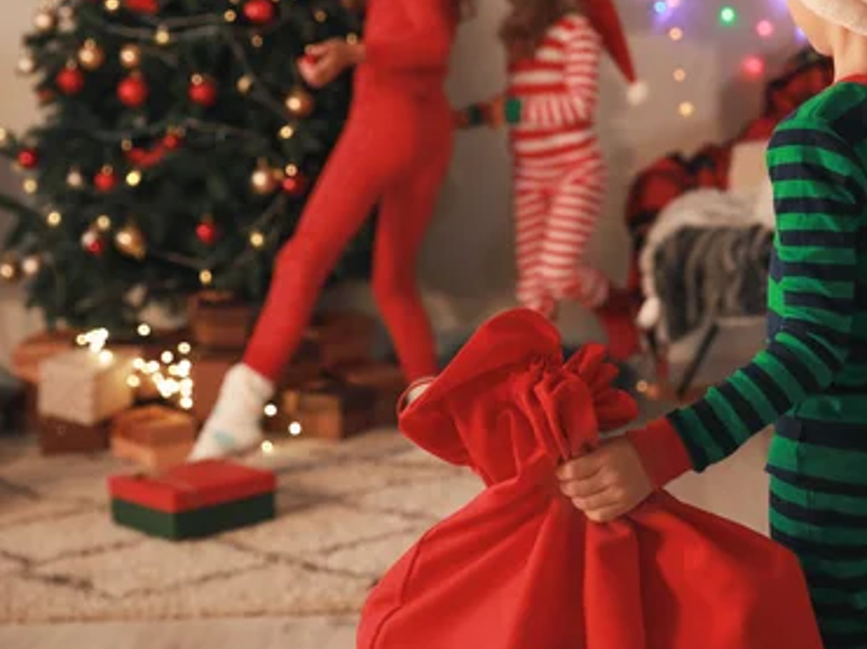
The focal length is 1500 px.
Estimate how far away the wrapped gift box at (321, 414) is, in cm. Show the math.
Edges: (266, 415), (374, 423)
Actual span: about 26.6 cm
Span in the image = sqrt((374 - 266)^2 + (423 - 415)^2) = 108 px
Depth = focal length * actual span / span in the image = 1500 * 26.6 / 108 = 369.4 cm
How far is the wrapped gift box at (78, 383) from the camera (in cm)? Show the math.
Edges: (37, 387), (132, 387)
Actual span: about 22.4 cm
Span in the image = 132 - 37 = 95 px
Depth = focal length * actual span / span in the image = 1500 * 22.4 / 95 = 353.7 cm
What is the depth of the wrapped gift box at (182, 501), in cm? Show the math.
Edges: (111, 514), (276, 487)
Actual span: about 32.4 cm
Span in the image = sqrt((276 - 111)^2 + (514 - 487)^2) = 167 px
Depth = focal length * actual span / span in the image = 1500 * 32.4 / 167 = 291.0 cm
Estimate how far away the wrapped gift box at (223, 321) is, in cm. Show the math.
Edges: (189, 317), (256, 317)
Actual span: about 16.4 cm
Span in the image = 256 - 189 = 67 px
Depth = focal length * actual span / span in the image = 1500 * 16.4 / 67 = 367.2 cm
